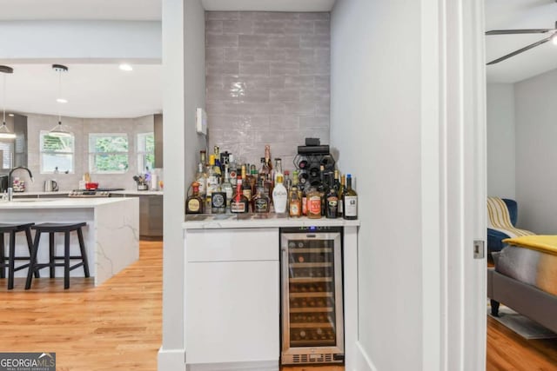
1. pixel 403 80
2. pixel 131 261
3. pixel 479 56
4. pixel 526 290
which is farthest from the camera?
pixel 131 261

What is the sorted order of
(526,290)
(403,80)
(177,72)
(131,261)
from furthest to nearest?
(131,261), (526,290), (177,72), (403,80)

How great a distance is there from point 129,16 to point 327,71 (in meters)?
1.78

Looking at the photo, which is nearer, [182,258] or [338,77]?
[182,258]

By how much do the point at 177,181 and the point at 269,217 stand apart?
59cm

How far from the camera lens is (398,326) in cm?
127

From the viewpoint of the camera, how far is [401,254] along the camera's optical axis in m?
1.24

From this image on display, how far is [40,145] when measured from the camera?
607cm

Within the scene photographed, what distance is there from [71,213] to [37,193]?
3331 millimetres

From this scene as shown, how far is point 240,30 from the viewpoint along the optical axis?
2.28 metres

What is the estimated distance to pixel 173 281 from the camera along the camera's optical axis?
174cm

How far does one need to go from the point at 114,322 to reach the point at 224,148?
1649 mm

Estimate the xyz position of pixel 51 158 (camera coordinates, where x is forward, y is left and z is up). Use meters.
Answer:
(6.18, 4.80, 0.57)

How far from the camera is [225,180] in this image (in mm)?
2123

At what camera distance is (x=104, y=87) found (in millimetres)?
4402

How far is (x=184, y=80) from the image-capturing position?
5.73 feet

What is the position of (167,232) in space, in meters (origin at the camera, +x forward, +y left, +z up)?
(1.73, 0.66, -0.28)

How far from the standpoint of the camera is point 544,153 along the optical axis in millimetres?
4098

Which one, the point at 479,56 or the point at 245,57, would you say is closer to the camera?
the point at 479,56

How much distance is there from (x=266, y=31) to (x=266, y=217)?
1.50 m

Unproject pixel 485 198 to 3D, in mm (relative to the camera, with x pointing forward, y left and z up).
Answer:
(976, -691, -44)

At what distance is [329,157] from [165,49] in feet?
4.20

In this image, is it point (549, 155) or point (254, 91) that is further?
point (549, 155)
